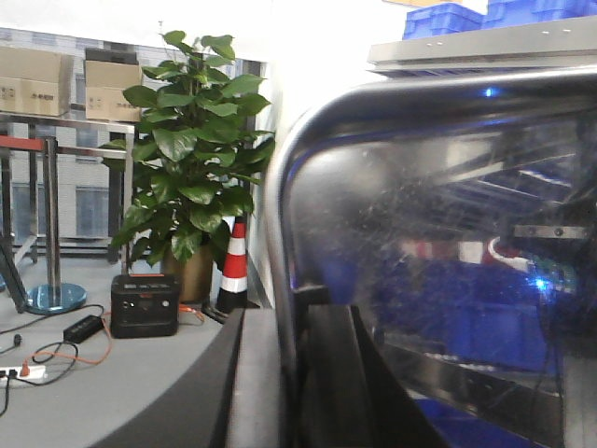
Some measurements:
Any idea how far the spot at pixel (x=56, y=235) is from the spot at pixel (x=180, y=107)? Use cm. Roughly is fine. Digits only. 83
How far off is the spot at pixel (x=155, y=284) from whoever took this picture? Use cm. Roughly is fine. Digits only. 206
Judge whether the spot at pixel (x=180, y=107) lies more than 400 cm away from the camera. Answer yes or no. no
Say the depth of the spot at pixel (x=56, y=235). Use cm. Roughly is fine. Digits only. 217
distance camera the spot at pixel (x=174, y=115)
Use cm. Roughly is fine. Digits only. 212
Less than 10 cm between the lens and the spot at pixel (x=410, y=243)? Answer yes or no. no
